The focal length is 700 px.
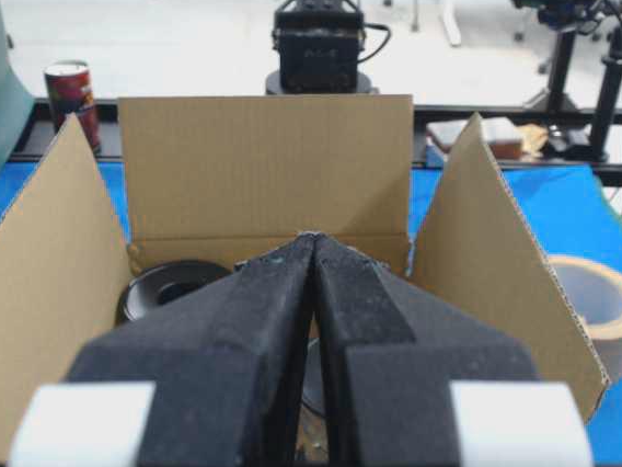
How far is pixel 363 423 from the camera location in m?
0.067

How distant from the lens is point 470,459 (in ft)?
0.210

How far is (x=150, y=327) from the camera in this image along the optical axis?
0.086 metres

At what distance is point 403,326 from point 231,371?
0.083ft

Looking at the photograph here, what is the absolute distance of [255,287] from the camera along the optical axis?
4.22 inches

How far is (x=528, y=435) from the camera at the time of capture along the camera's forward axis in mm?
66

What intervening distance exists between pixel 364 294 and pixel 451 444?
0.138 ft

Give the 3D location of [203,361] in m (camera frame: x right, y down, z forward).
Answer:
(-0.011, 0.014, 0.074)

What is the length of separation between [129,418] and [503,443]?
3.6 centimetres

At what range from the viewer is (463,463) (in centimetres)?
6.4

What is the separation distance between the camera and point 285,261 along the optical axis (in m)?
0.128

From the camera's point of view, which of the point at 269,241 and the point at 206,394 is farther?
the point at 269,241

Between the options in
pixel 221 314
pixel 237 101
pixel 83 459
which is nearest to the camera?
pixel 83 459

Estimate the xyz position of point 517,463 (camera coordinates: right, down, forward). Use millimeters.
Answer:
(19, 21, 64)

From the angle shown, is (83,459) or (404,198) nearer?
(83,459)

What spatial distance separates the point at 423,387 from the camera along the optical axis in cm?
7.2

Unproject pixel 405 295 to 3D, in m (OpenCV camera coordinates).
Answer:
(0.014, 0.009, 0.104)

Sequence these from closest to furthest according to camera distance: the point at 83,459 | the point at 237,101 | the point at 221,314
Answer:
1. the point at 83,459
2. the point at 221,314
3. the point at 237,101

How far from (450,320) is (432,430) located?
1.03 inches

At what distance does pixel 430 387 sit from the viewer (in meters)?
0.072

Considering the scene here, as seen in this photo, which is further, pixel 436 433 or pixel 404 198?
pixel 404 198
